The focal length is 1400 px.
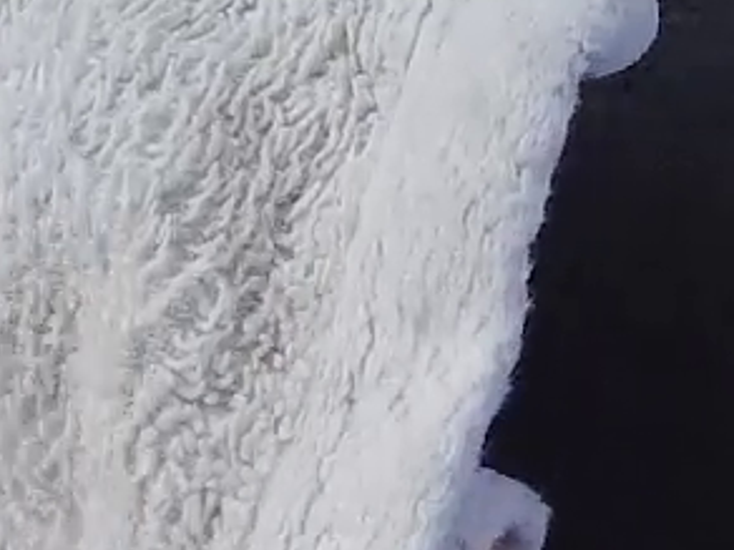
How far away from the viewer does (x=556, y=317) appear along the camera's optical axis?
122 mm

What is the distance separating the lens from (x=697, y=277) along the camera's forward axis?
0.12m

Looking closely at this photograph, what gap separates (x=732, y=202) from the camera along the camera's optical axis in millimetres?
121

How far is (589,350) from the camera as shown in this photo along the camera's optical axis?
0.12m

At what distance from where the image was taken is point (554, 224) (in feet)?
0.41

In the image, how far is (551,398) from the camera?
12.0 centimetres

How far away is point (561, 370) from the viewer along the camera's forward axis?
12.1 cm

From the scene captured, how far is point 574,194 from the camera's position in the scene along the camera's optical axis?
0.407ft

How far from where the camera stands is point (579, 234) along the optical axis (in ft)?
0.40

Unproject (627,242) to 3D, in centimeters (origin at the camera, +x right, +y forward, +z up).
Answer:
(2.3, 12.2, 0.3)

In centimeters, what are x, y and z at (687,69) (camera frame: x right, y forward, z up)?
(3.0, 12.5, 2.0)
